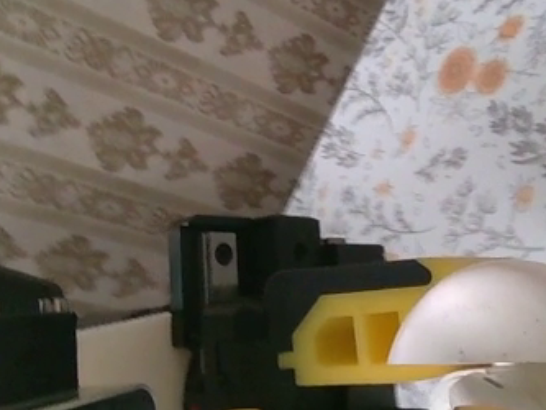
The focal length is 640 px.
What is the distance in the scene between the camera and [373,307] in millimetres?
136

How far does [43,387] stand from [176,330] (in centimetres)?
4.9

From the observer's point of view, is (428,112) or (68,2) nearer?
(428,112)

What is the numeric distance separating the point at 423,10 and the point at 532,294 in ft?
1.634

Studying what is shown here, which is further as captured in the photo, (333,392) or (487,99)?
(487,99)

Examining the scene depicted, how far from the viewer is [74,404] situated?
0.382ft

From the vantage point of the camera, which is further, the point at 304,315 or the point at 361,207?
the point at 361,207

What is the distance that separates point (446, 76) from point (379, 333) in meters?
0.407

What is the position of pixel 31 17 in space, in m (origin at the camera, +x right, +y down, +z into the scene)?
(-0.211, -0.165, 0.587)

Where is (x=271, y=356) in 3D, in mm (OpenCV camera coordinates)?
(0, 37, 160)

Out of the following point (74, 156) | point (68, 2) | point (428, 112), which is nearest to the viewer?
point (428, 112)

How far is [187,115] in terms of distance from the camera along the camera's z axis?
2.197 ft

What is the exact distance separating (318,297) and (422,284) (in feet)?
0.087

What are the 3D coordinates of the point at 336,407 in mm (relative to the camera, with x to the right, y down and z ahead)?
(17, 53, 169)

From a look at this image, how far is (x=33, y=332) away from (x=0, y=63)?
528 mm

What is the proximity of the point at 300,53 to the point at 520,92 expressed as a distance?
1.003ft

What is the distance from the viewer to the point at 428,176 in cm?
49.0

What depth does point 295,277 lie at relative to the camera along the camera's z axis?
0.492 ft

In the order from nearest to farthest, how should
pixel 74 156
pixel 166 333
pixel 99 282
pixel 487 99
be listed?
1. pixel 166 333
2. pixel 487 99
3. pixel 74 156
4. pixel 99 282

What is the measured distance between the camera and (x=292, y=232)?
0.184m

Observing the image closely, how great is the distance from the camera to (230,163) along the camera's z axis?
2.316 feet

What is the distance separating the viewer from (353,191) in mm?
570

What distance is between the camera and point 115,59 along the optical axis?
62.5 centimetres
